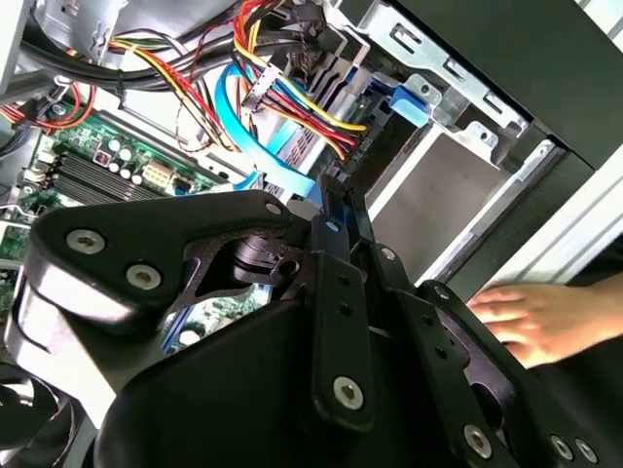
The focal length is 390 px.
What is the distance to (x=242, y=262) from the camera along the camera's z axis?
0.108m

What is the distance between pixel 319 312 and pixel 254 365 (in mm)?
17

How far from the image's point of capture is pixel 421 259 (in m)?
0.232

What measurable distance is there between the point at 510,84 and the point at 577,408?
48.8 cm

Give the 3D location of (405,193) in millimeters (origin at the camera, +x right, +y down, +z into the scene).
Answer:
(71, -29, 289)

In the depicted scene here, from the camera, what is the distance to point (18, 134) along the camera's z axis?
0.269 m

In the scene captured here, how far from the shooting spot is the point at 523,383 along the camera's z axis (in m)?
0.094

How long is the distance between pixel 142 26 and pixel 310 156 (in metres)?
0.182

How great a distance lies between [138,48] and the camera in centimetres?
22.1

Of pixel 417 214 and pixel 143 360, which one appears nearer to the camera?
pixel 143 360

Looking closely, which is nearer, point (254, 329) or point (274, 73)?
point (254, 329)

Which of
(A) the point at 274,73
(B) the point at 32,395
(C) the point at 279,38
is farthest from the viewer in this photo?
(B) the point at 32,395

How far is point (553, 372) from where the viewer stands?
19.23 inches

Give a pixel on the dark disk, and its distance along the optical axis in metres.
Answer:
(389, 146), 0.171 metres

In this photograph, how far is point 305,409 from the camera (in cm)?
6.3

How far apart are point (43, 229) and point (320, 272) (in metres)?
0.057

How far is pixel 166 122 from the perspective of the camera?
29.5cm

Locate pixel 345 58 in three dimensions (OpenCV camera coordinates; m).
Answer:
(0.020, -0.099, 0.218)
